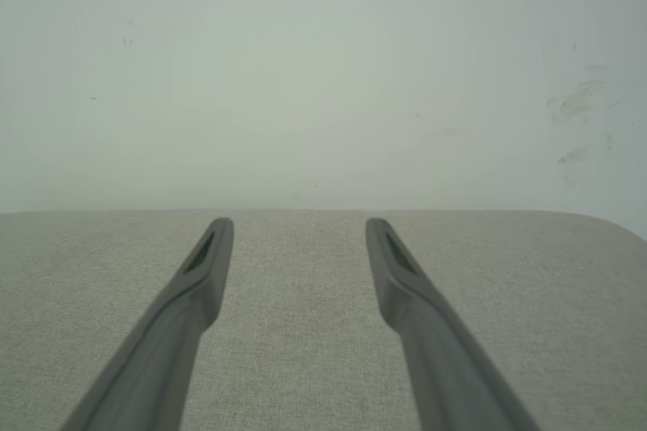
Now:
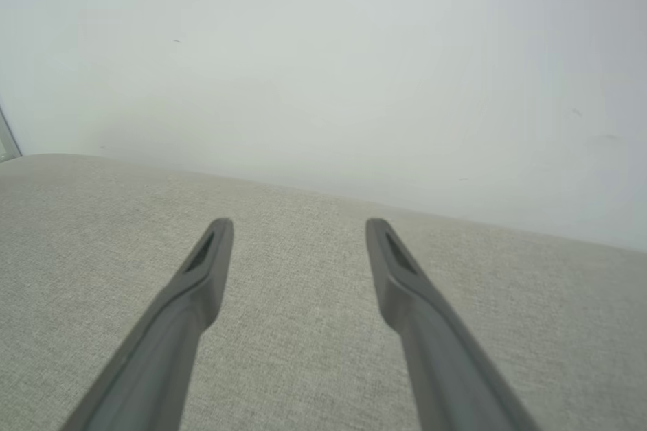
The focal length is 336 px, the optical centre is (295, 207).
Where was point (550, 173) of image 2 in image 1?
[414, 164]
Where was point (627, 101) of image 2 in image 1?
[452, 102]
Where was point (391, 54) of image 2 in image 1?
[276, 90]
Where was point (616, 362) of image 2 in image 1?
[438, 280]
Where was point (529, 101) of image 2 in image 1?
[385, 112]
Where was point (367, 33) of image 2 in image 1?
[254, 76]
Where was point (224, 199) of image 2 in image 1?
[153, 226]
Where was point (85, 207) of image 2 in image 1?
[27, 253]
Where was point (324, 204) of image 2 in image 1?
[238, 216]
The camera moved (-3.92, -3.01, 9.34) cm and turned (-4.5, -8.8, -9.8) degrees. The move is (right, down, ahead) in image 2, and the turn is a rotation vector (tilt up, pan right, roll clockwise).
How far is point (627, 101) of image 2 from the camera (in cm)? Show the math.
Same point in image 1: (452, 102)
Lens distortion: too large to triangulate
Depth by eye ~ 38.5 cm
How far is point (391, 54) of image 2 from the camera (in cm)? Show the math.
Same point in image 1: (276, 90)
Lens distortion: small
With the camera's turn undone = (276, 90) rotated by (4.5, 8.8, 9.8) degrees = (351, 61)
Shift in x = 351 - 391 = -40 px
Pixels from centre = 351 - 295 = 56 px
Depth = (focal length * move right - pixels from centre * move ahead) / shift = (336 * (-3.92) - 56 * 9.34) / (-40) = (-1317.12 - 523.04) / (-40) = -1840.16 / (-40) = 46.0 cm
